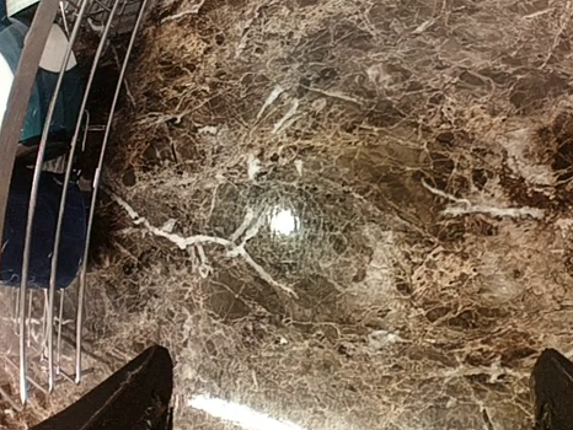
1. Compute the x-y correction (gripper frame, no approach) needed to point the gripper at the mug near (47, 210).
Go 208 mm to the left and 41 mm down.
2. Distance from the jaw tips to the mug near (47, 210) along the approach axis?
Roughly 135 mm ahead of the tips.
